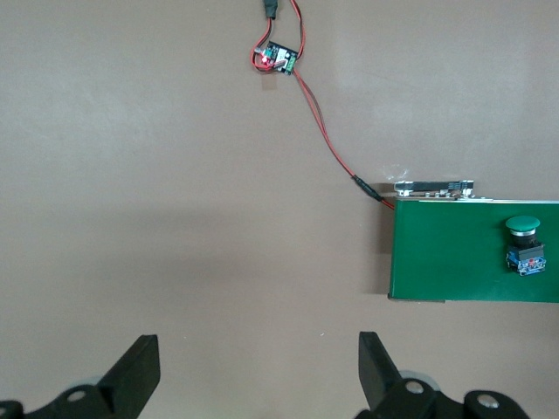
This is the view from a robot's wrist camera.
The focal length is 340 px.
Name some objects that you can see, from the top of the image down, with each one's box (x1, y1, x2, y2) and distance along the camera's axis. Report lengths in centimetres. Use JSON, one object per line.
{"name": "green box", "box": [389, 199, 559, 302], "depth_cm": 48.6}
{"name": "green push button", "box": [506, 216, 541, 232], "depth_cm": 46.3}

